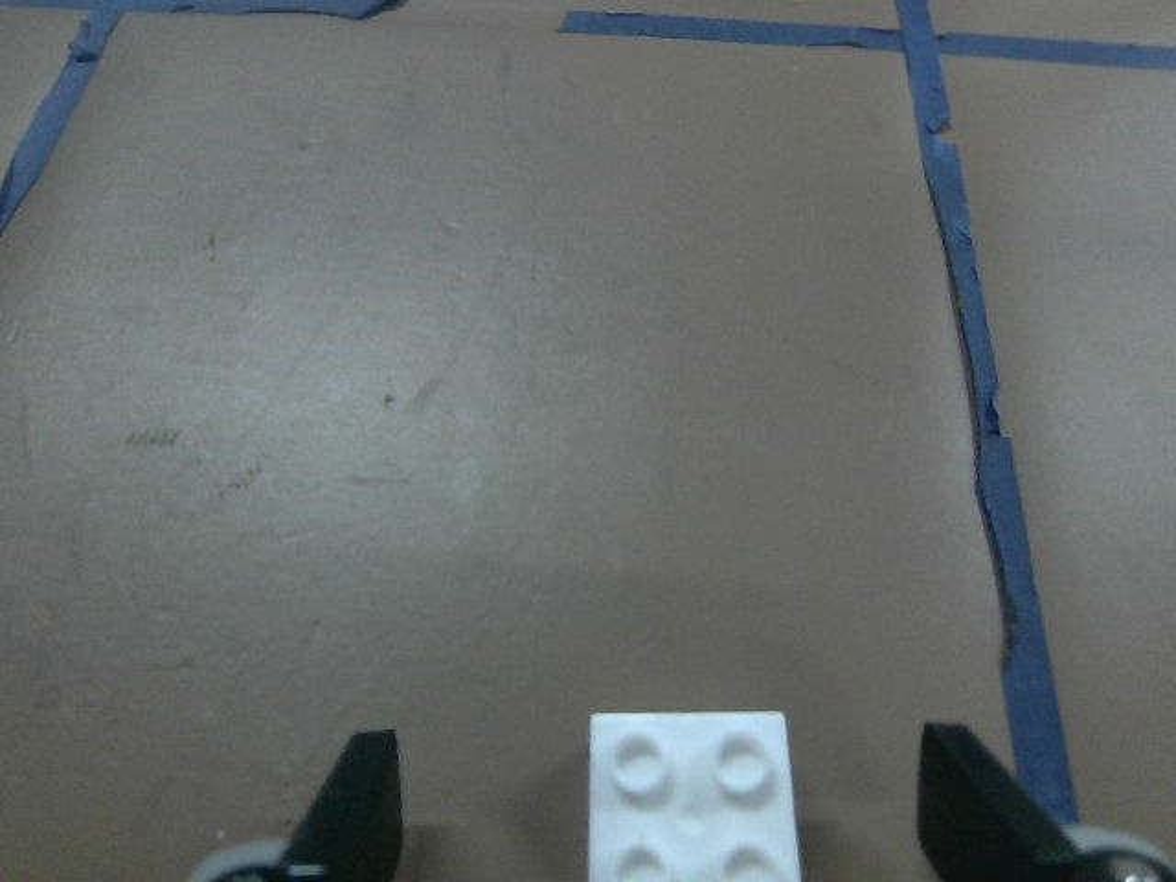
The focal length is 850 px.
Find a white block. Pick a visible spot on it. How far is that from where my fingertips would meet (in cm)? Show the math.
Where the fingertips would meet: pixel (656, 754), depth: about 16.0 cm
White block: pixel (688, 789), depth: about 13.2 cm
Forward = object depth - fingertip depth = 13.2 - 16.0 = -2.8 cm
Right of the fingertips: about 0.3 cm
Down from the fingertips: about -0.5 cm
Total distance = sqrt(forward^2 + right^2 + down^2) = sqrt((-2.8)^2 + 0.3^2 + (-0.5)^2) = 2.9 cm
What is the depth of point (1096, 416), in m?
0.191
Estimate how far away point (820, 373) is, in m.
0.195
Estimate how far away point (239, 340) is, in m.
0.198
